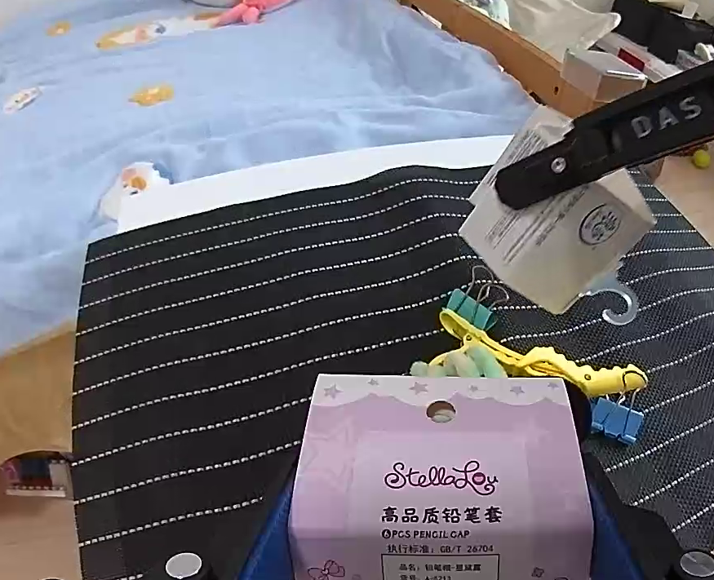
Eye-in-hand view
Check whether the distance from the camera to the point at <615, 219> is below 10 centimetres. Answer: No
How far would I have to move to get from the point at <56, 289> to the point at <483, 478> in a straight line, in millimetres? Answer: Approximately 427 millimetres
